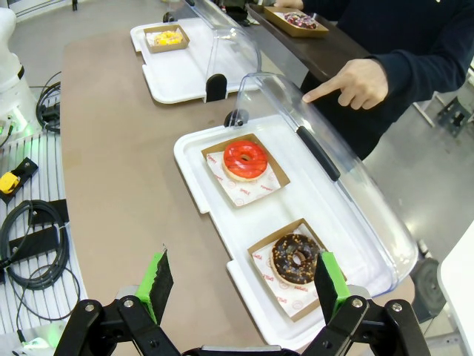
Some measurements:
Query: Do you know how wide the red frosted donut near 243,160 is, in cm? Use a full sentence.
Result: In reality, the red frosted donut near 243,160 is 8.7cm wide.
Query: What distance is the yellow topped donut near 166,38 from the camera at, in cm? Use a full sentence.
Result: Along the camera's viewing axis, the yellow topped donut near 166,38 is 74.7cm out.
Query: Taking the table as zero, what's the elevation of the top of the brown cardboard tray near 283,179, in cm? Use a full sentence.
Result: Measured up from the table, the highest point of the brown cardboard tray near 283,179 is at 3.4cm.
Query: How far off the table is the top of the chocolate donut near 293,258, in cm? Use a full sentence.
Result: The top of the chocolate donut near 293,258 is 4.1cm above the table.
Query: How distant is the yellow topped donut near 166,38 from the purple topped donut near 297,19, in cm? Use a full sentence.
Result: Measured point to point, the purple topped donut near 297,19 and the yellow topped donut near 166,38 are 41.5cm apart.
